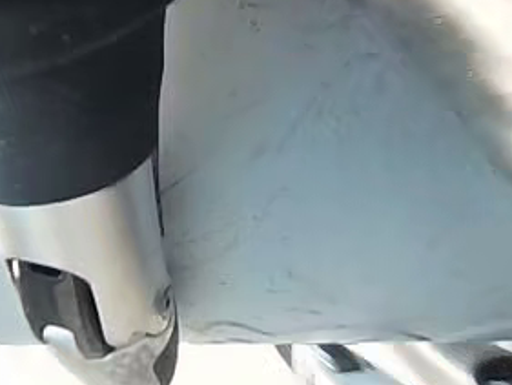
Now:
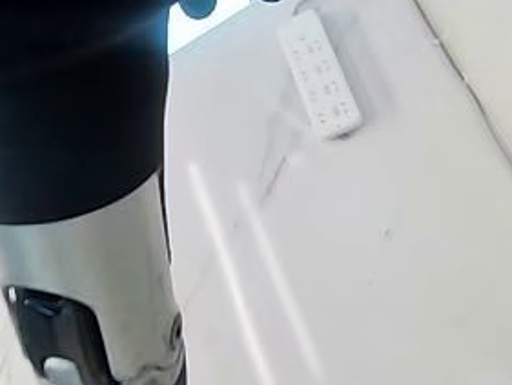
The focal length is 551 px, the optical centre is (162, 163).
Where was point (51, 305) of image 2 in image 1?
on the gripper
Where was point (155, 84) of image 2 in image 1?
on the gripper
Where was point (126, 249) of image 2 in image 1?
on the gripper
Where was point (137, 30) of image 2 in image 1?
on the gripper
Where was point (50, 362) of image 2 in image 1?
on the gripper
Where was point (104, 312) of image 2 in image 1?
on the gripper
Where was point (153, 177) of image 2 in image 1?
on the gripper
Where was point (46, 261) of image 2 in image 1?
on the gripper
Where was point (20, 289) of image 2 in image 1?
on the gripper
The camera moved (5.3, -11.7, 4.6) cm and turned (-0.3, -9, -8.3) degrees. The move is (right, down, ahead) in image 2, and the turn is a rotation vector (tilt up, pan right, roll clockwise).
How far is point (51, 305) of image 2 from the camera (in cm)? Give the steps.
In image 1: it moves with the camera, so can't triangulate
Depth by eye ≈ 6.1 cm
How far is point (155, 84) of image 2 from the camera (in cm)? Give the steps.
In image 1: it moves with the camera, so can't triangulate
Depth by eye ≈ 5.4 cm
